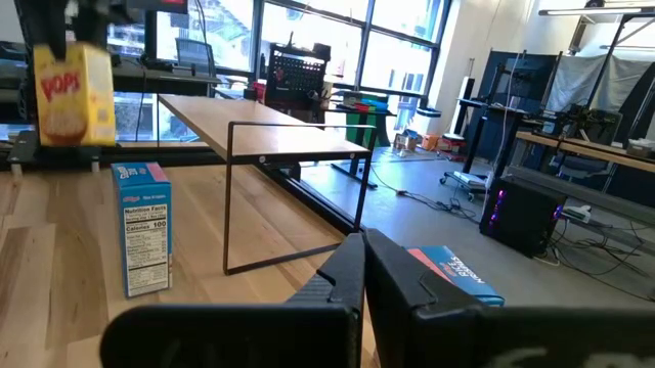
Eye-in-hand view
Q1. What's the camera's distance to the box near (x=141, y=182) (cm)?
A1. The camera is 30 cm from the box near (x=141, y=182).

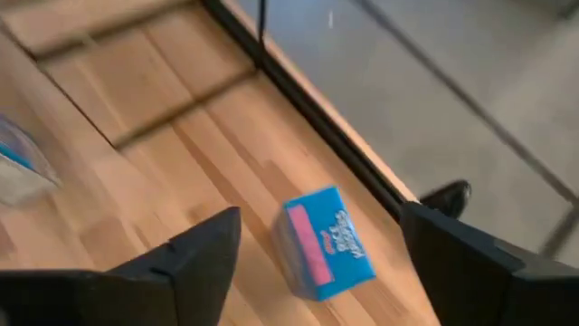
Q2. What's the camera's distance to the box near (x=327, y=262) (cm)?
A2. The camera is 20 cm from the box near (x=327, y=262).

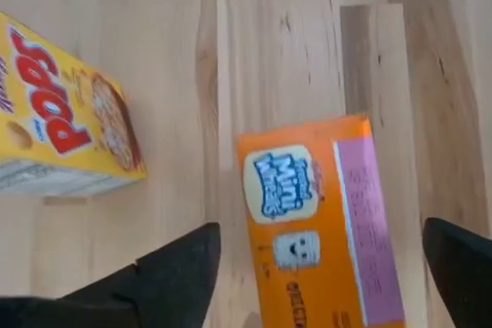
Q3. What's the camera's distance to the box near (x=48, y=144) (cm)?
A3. The camera is 15 cm from the box near (x=48, y=144).

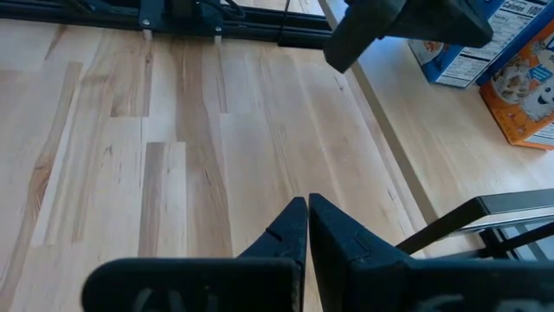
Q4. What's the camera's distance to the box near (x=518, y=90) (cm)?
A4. The camera is 24 cm from the box near (x=518, y=90).

